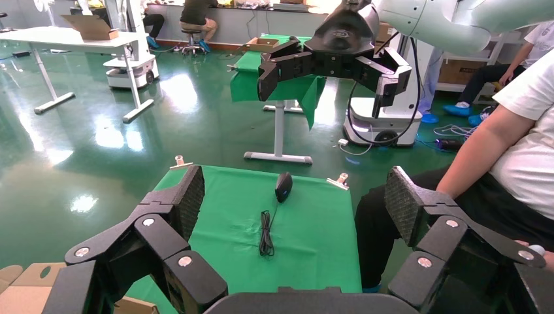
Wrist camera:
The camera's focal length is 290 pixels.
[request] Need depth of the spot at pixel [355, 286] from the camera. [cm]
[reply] 61.8 cm.
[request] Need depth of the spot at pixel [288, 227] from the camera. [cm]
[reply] 75.4 cm.
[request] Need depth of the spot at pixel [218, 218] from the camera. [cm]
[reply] 76.7 cm.
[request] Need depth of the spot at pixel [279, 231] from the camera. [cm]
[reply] 74.2 cm.
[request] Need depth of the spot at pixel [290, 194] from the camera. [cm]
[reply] 86.2 cm.
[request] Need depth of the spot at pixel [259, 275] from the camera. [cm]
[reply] 63.5 cm.
